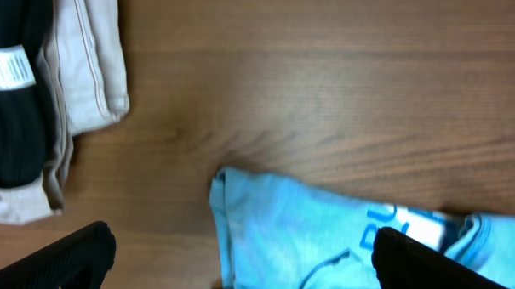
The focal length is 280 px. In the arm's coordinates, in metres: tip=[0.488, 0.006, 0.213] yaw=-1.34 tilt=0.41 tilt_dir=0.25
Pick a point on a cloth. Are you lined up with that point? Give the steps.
Cloth: pixel (86, 43)
Going straight down, the gripper lands at: (244, 160)
Gap right in the image ≈ -0.138 m
Gap up in the image ≈ 0.109 m
Image right, in the arm's axes = (cos(yaw), sin(yaw)) = (cos(-1.34), sin(-1.34)) = (0.229, -0.973)
Image up, in the arm's axes = (-sin(yaw), cos(yaw)) = (0.973, 0.229)
Move = gap right × image right + gap up × image up = -0.138 × (0.229, -0.973) + 0.109 × (0.973, 0.229) = (0.074, 0.159) m
New position = tip + move = (0.488, 0.006) + (0.074, 0.159) = (0.562, 0.165) m
Distance to move = √(0.074² + 0.159²) = 0.175 m
Lined up (within 0.02 m)? 0.175 ≥ 0.02, so no
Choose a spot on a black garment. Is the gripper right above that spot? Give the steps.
Black garment: pixel (13, 130)
Going straight down, the gripper lands at: (244, 160)
Gap right in the image ≈ -0.178 m
Gap up in the image ≈ 0.035 m
Image right, in the arm's axes = (cos(yaw), sin(yaw)) = (cos(-1.34), sin(-1.34)) = (0.229, -0.973)
Image up, in the arm's axes = (-sin(yaw), cos(yaw)) = (0.973, 0.229)
Move = gap right × image right + gap up × image up = -0.178 × (0.229, -0.973) + 0.035 × (0.973, 0.229) = (-0.007, 0.181) m
New position = tip + move = (0.488, 0.006) + (-0.007, 0.181) = (0.481, 0.187) m
Distance to move = √((-0.007)² + 0.181²) = 0.181 m
Lined up (within 0.02 m)? 0.181 ≥ 0.02, so no
